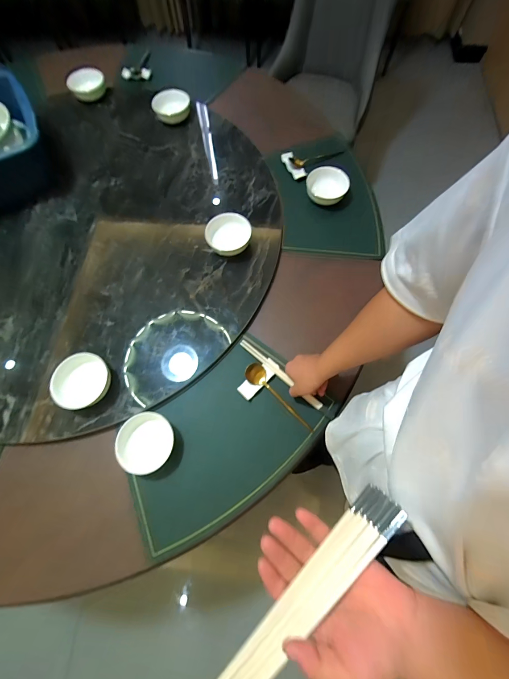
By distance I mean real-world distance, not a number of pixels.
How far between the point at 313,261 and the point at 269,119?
2.132ft

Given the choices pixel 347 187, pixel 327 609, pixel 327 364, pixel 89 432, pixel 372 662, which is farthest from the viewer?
pixel 347 187

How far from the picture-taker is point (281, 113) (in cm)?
102.1

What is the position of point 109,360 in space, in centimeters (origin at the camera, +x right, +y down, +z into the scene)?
(-34.4, 4.9, 69.1)

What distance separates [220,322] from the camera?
71.1cm

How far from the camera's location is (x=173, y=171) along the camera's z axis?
0.923 metres

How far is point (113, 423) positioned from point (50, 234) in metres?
0.577

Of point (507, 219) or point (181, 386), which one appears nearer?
point (507, 219)

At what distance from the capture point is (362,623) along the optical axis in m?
0.273

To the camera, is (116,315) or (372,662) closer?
(372,662)

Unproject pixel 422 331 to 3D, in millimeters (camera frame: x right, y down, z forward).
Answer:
(247, -11, 425)

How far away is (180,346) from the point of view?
0.696 metres

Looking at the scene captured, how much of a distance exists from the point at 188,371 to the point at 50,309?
39.7 cm

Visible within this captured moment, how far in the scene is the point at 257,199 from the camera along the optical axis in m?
0.857

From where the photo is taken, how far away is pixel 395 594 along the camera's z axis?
0.284m

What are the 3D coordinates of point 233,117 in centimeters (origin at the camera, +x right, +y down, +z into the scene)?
(-8.1, -87.8, 114.3)

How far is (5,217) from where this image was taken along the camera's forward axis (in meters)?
0.823

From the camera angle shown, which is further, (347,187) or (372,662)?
(347,187)

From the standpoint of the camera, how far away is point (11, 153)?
756 millimetres

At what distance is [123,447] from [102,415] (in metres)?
0.102

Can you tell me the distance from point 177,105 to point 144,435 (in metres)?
1.083

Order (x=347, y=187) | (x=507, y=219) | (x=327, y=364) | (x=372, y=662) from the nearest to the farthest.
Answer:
(x=507, y=219)
(x=372, y=662)
(x=327, y=364)
(x=347, y=187)

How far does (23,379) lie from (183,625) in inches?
52.32
